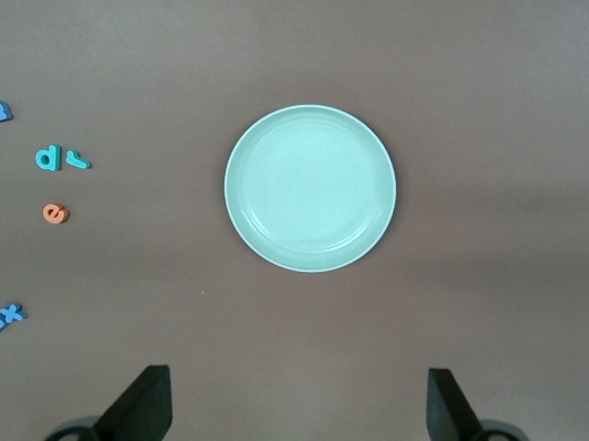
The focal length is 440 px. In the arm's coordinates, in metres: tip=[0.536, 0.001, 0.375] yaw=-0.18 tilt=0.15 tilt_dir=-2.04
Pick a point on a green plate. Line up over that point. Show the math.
Green plate: pixel (309, 187)
Going straight down, the gripper lands at: (333, 190)
Error right in the picture ≈ -0.028 m
Error up in the picture ≈ 0.003 m
Picture right, in the arm's axes = (cos(yaw), sin(yaw)) = (cos(-0.18), sin(-0.18)) = (0.984, -0.179)
Picture up, in the arm's axes = (-sin(yaw), cos(yaw)) = (0.179, 0.984)
Move = error right × picture right + error up × picture up = -0.028 × (0.984, -0.179) + 0.003 × (0.179, 0.984) = (-0.027, 0.008) m
New position = tip + move = (0.536, 0.001) + (-0.027, 0.008) = (0.509, 0.009) m
Length of the move = √((-0.027)² + 0.008²) = 0.028 m
Lined up to begin with (within 0.02 m)? 0.028 ≥ 0.02, so no
